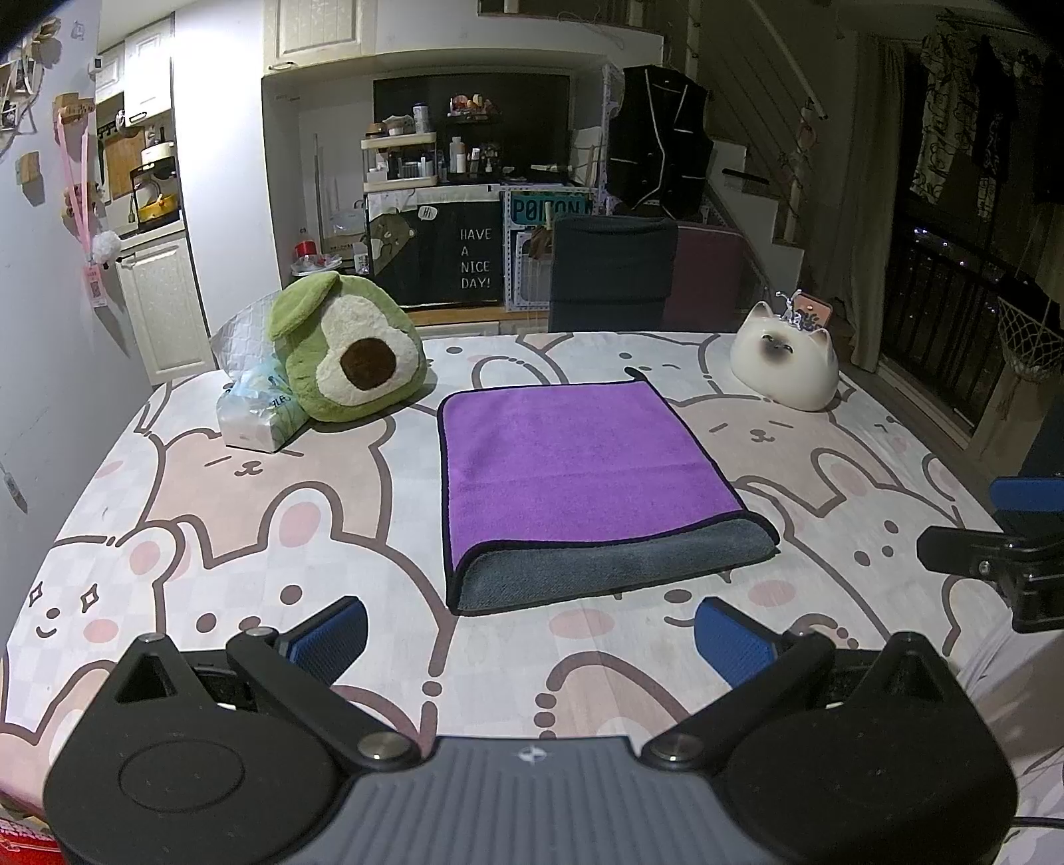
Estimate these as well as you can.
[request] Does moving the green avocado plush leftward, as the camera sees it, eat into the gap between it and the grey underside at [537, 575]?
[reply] no
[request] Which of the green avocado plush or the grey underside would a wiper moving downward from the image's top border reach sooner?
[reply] the green avocado plush
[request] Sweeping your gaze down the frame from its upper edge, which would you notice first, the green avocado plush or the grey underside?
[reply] the green avocado plush
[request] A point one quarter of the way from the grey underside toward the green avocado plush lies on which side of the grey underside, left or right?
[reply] left
